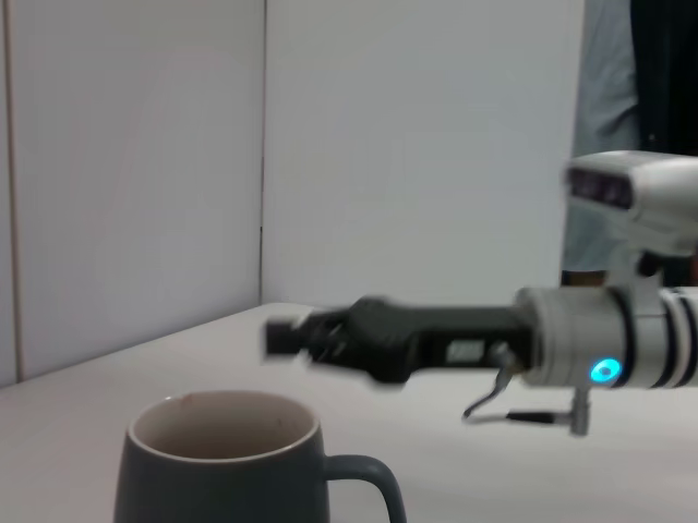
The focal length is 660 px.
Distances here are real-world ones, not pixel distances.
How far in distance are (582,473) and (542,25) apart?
487mm

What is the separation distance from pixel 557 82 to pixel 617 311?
433 millimetres

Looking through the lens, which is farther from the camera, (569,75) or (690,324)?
(569,75)

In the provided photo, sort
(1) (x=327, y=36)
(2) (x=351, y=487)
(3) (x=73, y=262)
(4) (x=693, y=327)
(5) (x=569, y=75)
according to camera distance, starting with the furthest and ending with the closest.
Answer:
(1) (x=327, y=36), (5) (x=569, y=75), (3) (x=73, y=262), (2) (x=351, y=487), (4) (x=693, y=327)

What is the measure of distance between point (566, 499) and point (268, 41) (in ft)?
2.159

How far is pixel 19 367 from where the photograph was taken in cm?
57.5

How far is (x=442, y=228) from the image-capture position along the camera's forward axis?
31.52 inches

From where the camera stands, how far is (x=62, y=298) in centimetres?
60.7

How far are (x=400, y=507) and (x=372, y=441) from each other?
19.4cm

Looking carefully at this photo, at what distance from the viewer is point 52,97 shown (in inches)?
22.43

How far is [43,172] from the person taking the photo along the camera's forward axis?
1.871ft

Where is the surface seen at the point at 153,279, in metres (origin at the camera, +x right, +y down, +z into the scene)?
(-0.201, 0.016, 0.712)

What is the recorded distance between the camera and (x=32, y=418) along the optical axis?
19.72 inches

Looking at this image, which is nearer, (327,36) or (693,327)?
(693,327)

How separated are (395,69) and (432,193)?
153 millimetres

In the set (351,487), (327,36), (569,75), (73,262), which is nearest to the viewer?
(351,487)

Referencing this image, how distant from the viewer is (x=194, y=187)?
0.755 meters

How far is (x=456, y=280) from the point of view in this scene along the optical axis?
80.5 cm

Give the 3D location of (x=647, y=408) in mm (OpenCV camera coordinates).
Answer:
(255, 120, 560)

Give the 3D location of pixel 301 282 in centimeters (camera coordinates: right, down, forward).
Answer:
(-5.4, 2.5, 89.4)

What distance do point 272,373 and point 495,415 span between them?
8.29 inches

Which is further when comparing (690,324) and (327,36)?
(327,36)

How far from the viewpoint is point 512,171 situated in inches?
29.79
